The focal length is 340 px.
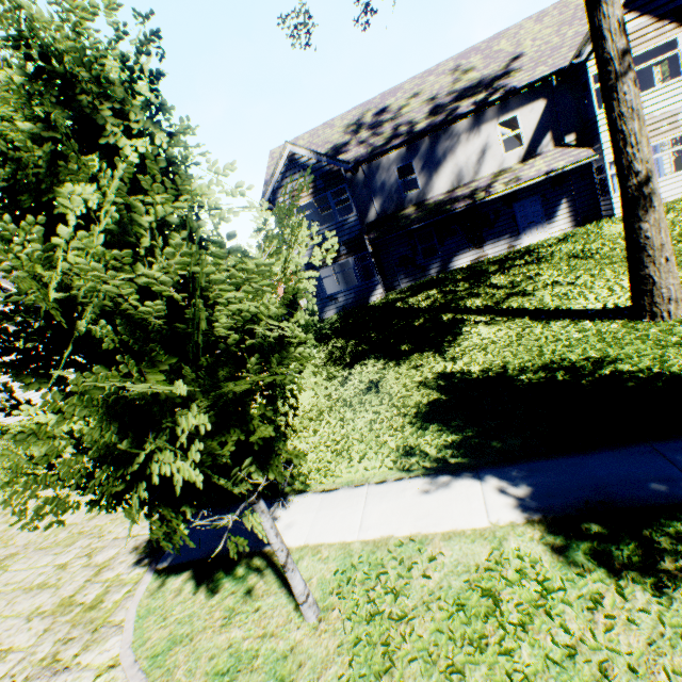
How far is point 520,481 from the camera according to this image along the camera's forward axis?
4.70 m

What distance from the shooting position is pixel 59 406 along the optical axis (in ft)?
6.29

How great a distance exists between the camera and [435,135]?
16875 mm

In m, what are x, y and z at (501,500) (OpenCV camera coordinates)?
(2.12, 2.11, 4.51)

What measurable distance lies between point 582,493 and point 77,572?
8.58 meters

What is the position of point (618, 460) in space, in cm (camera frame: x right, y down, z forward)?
(362, 156, 445)

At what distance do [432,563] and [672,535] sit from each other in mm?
2373

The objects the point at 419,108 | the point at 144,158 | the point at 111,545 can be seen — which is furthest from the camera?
the point at 419,108

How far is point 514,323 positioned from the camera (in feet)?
30.7

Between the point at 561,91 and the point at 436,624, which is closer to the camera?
the point at 436,624

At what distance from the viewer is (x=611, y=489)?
4.09 metres

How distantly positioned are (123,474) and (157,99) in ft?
9.72

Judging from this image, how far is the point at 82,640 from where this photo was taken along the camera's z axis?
4793 millimetres

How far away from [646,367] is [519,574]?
4716 millimetres

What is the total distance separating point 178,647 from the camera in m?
4.10

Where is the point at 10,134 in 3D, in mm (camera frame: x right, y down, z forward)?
(-2041, -1272, 2104)

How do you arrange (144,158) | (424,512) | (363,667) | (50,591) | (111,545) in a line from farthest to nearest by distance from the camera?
(111,545) → (50,591) → (424,512) → (363,667) → (144,158)

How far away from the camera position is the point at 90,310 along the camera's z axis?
7.28 feet

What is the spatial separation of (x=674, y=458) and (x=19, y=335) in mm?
6764

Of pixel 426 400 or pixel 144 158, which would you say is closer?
pixel 144 158

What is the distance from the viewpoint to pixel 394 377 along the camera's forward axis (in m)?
9.14

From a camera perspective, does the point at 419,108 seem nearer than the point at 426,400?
No

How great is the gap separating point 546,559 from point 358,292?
52.6 ft
